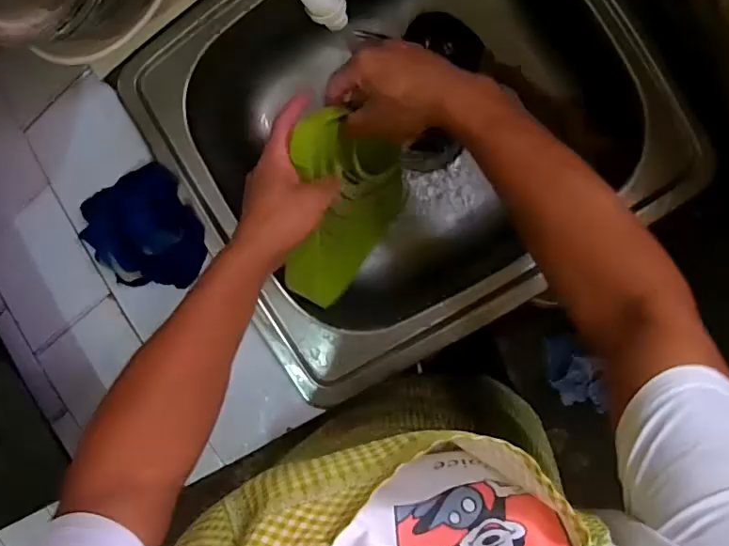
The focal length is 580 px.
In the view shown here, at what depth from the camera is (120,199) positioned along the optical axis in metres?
0.564

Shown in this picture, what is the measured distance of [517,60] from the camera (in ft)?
2.099

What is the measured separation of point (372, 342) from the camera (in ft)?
1.853

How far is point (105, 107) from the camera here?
566mm

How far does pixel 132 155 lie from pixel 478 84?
0.367 meters

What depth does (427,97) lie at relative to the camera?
1.272 feet

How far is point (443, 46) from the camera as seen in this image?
575 mm

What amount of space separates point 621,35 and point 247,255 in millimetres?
404

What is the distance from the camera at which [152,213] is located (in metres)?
0.558

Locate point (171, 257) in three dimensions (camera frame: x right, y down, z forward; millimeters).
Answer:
(-190, -17, 552)

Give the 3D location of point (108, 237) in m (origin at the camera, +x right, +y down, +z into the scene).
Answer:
(-0.262, -0.039, 0.555)

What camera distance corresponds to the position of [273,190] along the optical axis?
43.4cm

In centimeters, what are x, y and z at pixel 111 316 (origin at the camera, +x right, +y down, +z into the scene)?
(-28.5, 4.7, 60.7)

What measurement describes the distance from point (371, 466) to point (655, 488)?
13.6 centimetres

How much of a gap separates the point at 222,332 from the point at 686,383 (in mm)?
299

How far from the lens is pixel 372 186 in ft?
1.929
